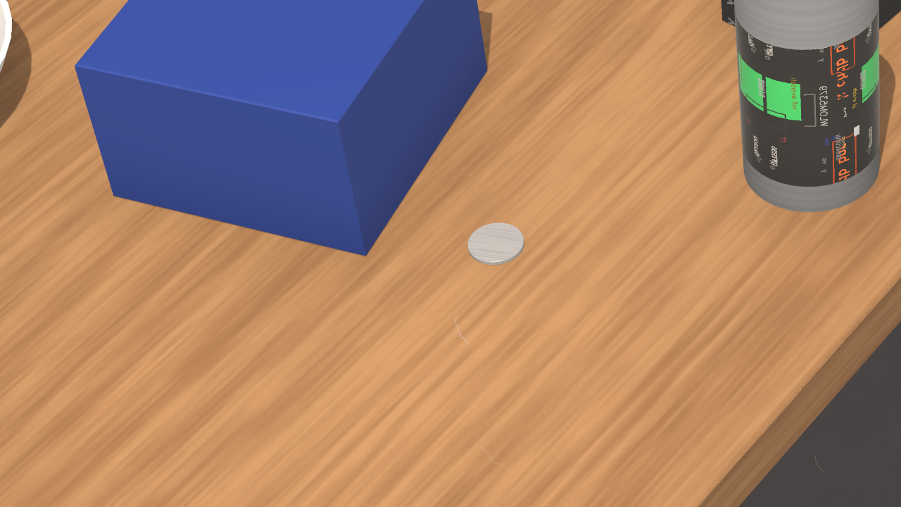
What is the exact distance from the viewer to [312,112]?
1.010 metres

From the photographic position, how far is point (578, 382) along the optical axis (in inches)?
38.96

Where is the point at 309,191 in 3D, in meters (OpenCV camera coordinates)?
(-0.060, -0.026, 1.043)

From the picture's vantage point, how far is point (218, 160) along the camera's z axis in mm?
1055

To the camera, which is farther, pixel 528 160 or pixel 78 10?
pixel 78 10

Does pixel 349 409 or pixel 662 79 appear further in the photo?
pixel 662 79

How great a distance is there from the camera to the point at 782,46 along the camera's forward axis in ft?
3.225

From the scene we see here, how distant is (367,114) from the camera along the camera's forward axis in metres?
1.028

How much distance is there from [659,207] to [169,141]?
215 mm

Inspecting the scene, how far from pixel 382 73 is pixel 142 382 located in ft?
0.540

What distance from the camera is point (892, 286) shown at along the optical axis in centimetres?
100.8

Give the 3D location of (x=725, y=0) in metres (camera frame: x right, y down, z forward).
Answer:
(0.127, -0.117, 1.131)

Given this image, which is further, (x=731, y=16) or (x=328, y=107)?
(x=731, y=16)

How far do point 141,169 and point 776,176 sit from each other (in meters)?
0.280

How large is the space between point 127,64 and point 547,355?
221 millimetres

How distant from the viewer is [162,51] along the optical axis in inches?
41.38

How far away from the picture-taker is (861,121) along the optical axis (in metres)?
1.017

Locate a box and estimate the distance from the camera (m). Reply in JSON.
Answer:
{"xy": [280, 107], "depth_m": 1.014}
